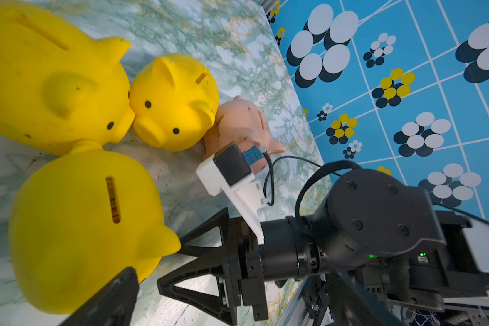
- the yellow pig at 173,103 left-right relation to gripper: left
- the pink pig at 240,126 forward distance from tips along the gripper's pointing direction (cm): 19.8
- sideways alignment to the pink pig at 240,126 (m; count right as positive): 0.016
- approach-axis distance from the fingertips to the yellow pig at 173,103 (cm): 14.6
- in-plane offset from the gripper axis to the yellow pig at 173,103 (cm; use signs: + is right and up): (-5.7, 5.0)
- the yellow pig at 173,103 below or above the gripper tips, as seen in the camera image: above
